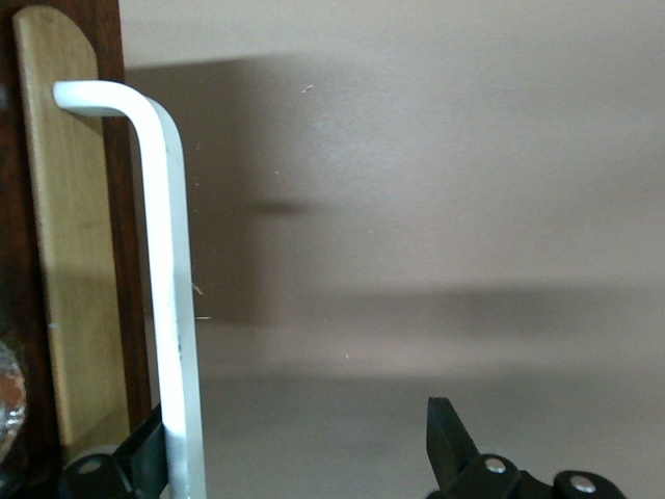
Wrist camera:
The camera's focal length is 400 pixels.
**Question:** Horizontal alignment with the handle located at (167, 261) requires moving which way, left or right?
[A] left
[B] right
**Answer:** A

